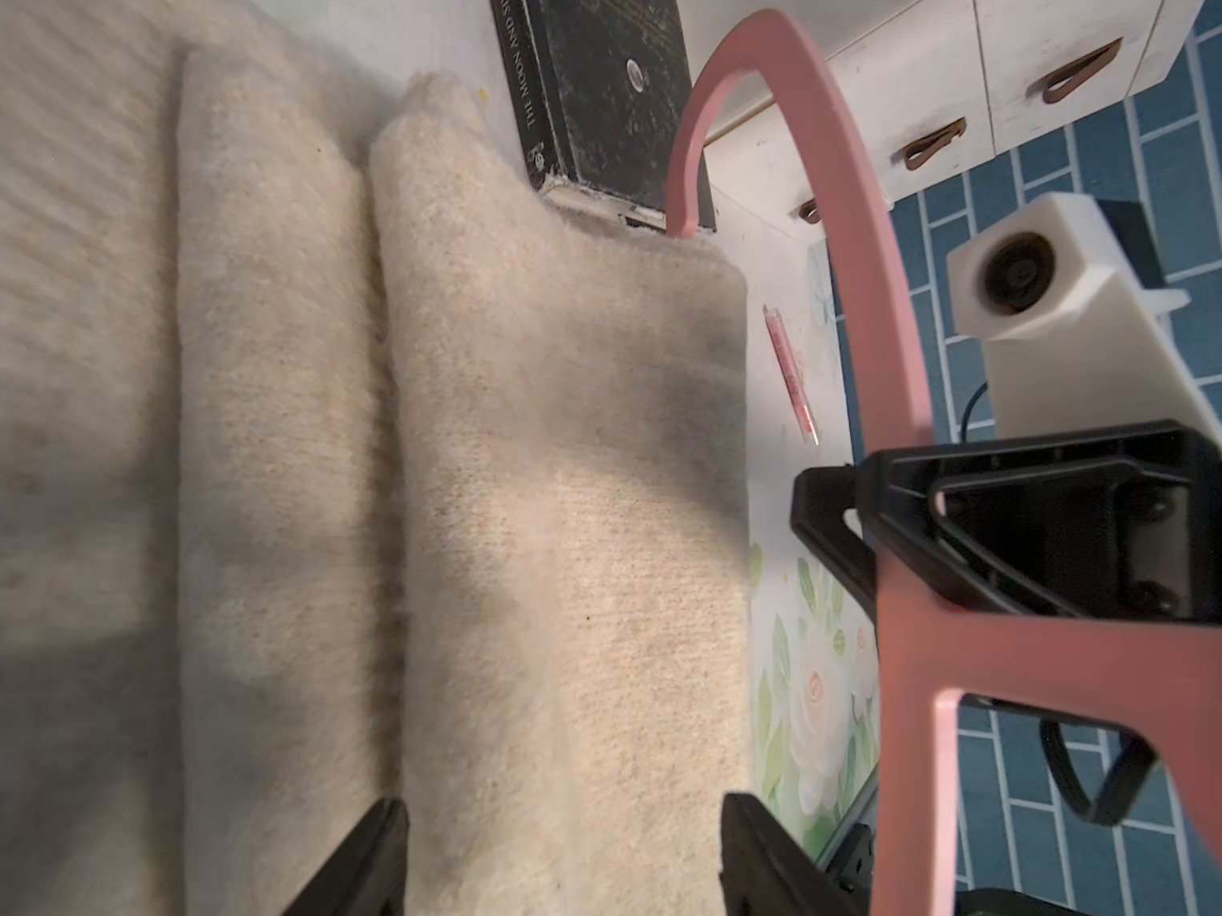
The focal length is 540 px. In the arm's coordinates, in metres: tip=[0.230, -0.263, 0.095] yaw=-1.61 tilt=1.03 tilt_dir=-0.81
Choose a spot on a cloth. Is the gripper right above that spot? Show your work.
Cloth: at (568, 332)
Spot straight below the gripper: (441, 768)
Offset right in the image ≈ 0.039 m
Offset up in the image ≈ 0.111 m
Image right, in the arm's axes = (cos(yaw), sin(yaw)) = (cos(-1.61), sin(-1.61)) = (-0.039, -0.999)
Image up, in the arm's axes = (-sin(yaw), cos(yaw)) = (0.999, -0.039)
Move = offset right × image right + offset up × image up = 0.039 × (-0.039, -0.999) + 0.111 × (0.999, -0.039) = (0.109, -0.043) m
New position = tip + move = (0.230, -0.263) + (0.109, -0.043) = (0.339, -0.306) m
Distance to move = √(0.109² + (-0.043)²) = 0.117 m
Lined up (within 0.02 m)? 0.117 ≥ 0.02, so no
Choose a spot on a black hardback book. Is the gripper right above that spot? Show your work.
Black hardback book: at (595, 59)
Spot straight below the gripper: (441, 768)
Offset right in the image ≈ 0.083 m
Offset up in the image ≈ 0.258 m
Image right, in the arm's axes = (cos(yaw), sin(yaw)) = (cos(-1.61), sin(-1.61)) = (-0.039, -0.999)
Image up, in the arm's axes = (-sin(yaw), cos(yaw)) = (0.999, -0.039)
Move = offset right × image right + offset up × image up = 0.083 × (-0.039, -0.999) + 0.258 × (0.999, -0.039) = (0.255, -0.093) m
New position = tip + move = (0.230, -0.263) + (0.255, -0.093) = (0.485, -0.356) m
Distance to move = √(0.255² + (-0.093)²) = 0.271 m
Lined up (within 0.02 m)? 0.271 ≥ 0.02, so no
